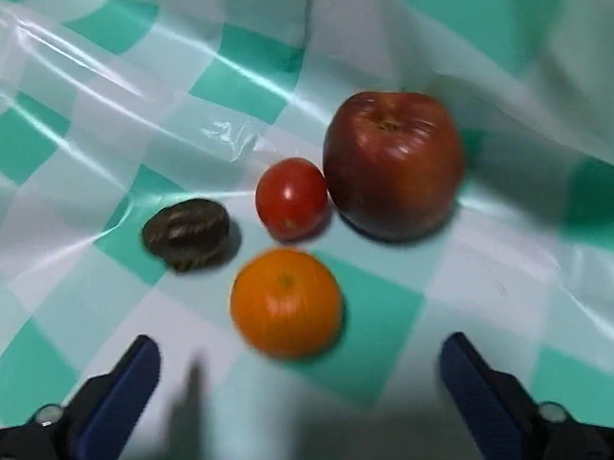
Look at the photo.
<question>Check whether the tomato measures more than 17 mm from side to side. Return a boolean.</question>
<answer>true</answer>
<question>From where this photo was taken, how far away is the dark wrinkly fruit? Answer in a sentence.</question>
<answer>The camera is 150 mm from the dark wrinkly fruit.</answer>
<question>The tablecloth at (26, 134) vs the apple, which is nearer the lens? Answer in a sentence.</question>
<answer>The apple is nearer.</answer>
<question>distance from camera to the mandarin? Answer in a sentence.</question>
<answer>I'd estimate 121 mm.</answer>
